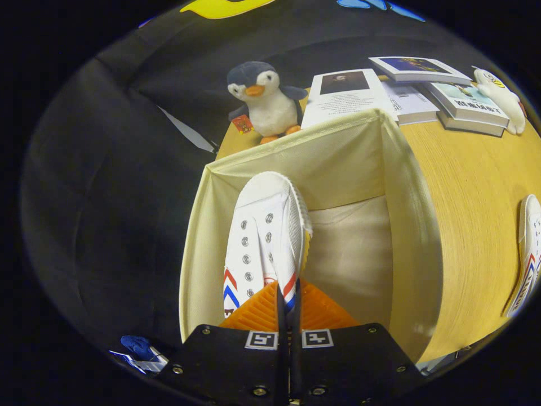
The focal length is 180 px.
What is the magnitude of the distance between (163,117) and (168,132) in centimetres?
10.2

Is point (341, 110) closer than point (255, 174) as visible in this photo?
No

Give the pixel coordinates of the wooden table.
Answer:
(475, 186)

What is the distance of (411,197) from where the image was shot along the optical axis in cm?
9.7

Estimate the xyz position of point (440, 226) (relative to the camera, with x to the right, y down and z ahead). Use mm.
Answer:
(244, 37, 181)

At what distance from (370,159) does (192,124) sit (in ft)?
3.076

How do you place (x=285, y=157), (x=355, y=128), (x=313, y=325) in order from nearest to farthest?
(x=313, y=325)
(x=355, y=128)
(x=285, y=157)

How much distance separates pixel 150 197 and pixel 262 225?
74.1cm

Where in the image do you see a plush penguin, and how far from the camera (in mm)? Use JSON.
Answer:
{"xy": [264, 101], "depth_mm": 331}

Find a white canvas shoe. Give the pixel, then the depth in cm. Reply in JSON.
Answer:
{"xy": [261, 237], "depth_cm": 14.7}

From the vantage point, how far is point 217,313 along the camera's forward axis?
16.8 centimetres

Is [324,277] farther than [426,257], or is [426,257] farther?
[324,277]

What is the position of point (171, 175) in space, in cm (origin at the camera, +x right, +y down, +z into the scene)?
(-46.6, -14.9, 77.3)

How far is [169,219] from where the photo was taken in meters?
0.748

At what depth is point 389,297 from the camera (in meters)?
0.184

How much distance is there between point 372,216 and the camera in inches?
9.66

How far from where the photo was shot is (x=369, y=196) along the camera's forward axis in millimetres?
246

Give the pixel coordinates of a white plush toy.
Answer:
(500, 98)

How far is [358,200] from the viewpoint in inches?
10.25

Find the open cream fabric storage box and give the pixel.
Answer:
(412, 225)

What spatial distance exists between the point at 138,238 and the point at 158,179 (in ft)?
1.008

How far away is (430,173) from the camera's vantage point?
215 mm
